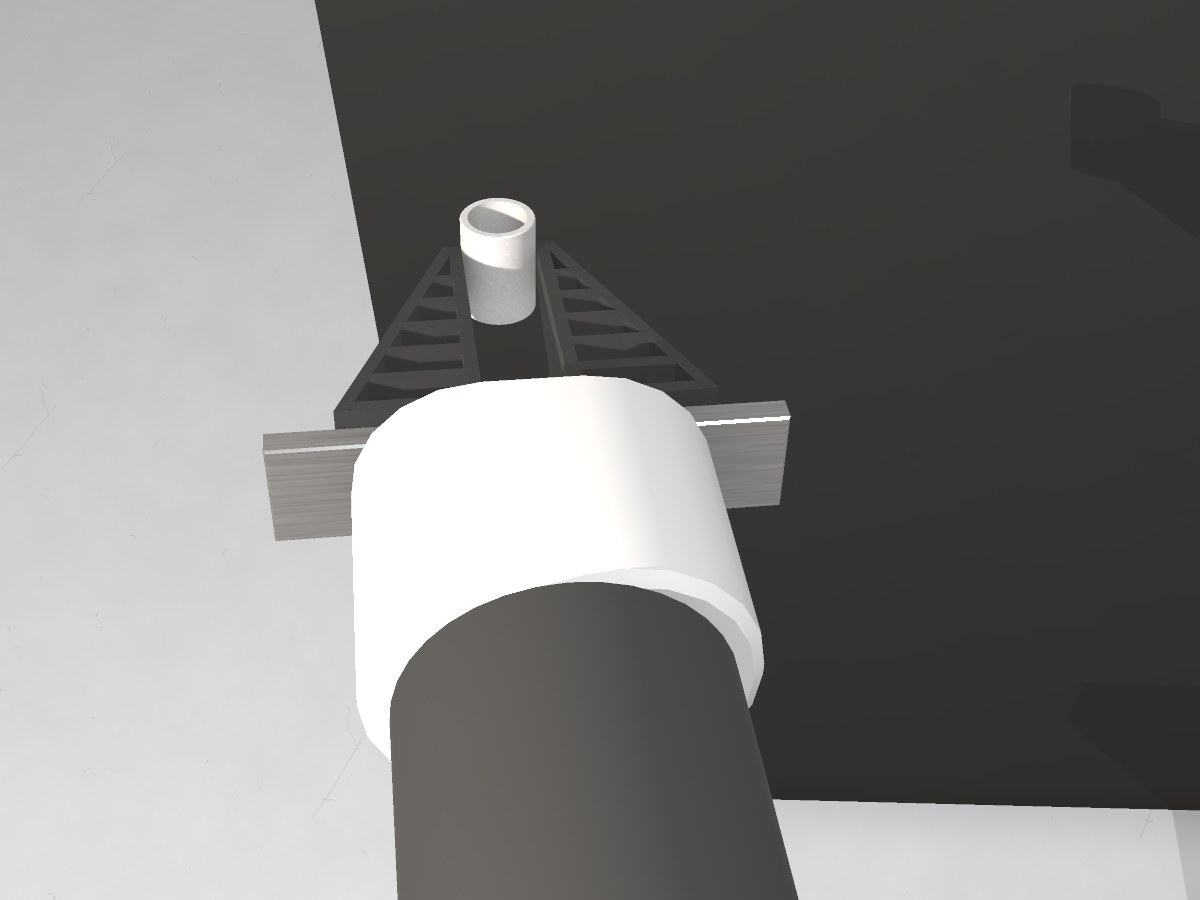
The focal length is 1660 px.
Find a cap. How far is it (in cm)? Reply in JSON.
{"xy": [499, 260], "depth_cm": 37.6}
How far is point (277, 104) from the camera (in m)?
1.56
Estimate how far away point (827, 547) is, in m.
0.89
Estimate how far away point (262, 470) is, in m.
1.33
